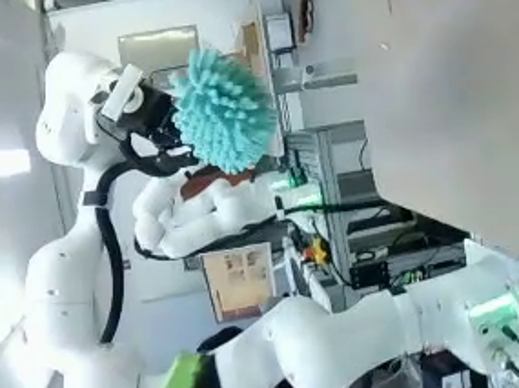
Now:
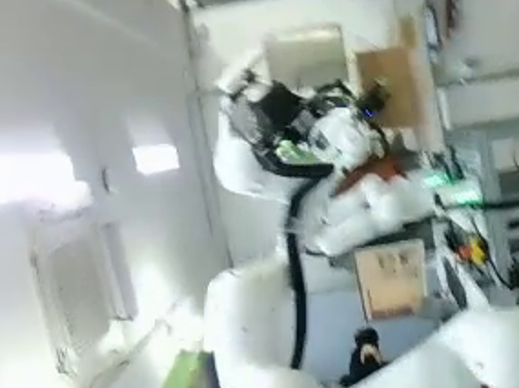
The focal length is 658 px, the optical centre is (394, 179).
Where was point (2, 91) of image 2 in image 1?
out of view
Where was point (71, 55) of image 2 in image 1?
out of view
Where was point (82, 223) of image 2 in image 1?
out of view
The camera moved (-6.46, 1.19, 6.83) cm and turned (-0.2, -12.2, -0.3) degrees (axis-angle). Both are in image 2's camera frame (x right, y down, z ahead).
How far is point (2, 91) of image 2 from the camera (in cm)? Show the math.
Match in image 1: out of view, so can't triangulate
Depth: about 242.6 cm
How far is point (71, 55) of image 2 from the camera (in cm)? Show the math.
Match in image 1: out of view, so can't triangulate
Depth: about 321.0 cm
